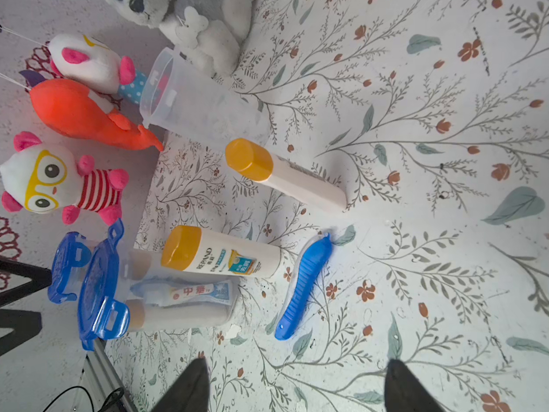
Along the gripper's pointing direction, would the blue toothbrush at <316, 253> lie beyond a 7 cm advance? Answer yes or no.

Yes

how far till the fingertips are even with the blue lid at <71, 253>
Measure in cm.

26.7 cm along the approach axis.

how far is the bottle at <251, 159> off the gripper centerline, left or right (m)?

Just about 0.033 m to the left.

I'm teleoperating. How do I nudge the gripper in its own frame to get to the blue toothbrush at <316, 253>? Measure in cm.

The TCP reaches the blue toothbrush at <316, 253> after a tool-frame translation of 1.6 cm to the right, 7.3 cm down and 17.0 cm forward.

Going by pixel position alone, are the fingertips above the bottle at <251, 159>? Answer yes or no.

No.

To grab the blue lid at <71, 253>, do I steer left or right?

For the blue lid at <71, 253>, it's left.

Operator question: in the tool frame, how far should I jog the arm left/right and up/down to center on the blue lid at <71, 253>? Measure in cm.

To center the blue lid at <71, 253> on the tool axis, the gripper moves 30.6 cm to the left and 14.1 cm down.

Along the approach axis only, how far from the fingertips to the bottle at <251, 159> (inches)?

About 5.3 in along the axis.

